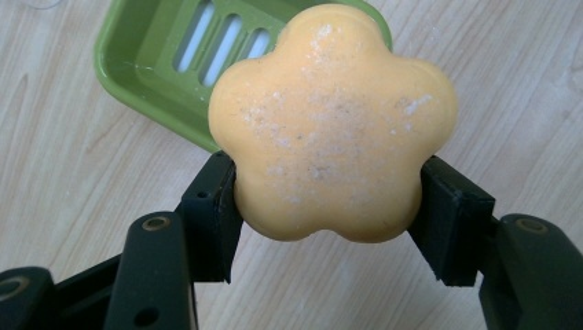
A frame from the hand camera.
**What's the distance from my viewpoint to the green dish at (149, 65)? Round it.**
Looks like 15 cm.

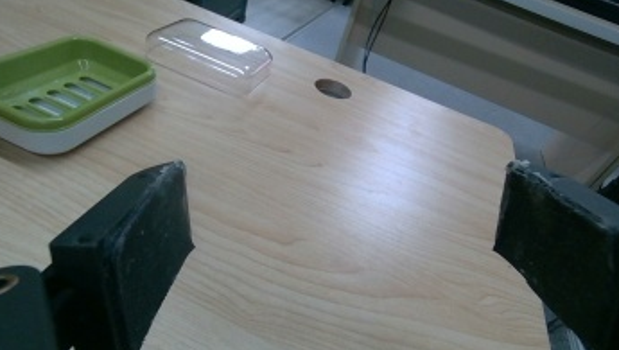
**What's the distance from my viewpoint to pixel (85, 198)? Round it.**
Looks like 28 cm.

